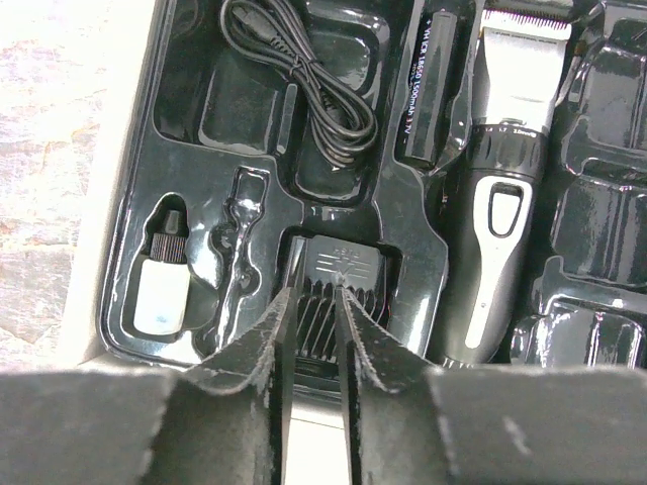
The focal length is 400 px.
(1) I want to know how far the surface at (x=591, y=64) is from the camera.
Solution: 7.0in or so.
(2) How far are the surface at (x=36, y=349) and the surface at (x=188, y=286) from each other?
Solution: approx 4.9in
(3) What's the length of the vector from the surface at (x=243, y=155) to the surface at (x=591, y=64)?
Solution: Best guess: 6.4in.
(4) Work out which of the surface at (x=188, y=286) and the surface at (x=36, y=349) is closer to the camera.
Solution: That would be the surface at (x=188, y=286).
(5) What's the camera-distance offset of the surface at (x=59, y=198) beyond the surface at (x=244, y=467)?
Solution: Depth difference is 6.1in.
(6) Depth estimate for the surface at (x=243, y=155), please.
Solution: Estimated at 6.6in.
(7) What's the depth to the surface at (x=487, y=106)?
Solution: It's roughly 6.8in from the lens.
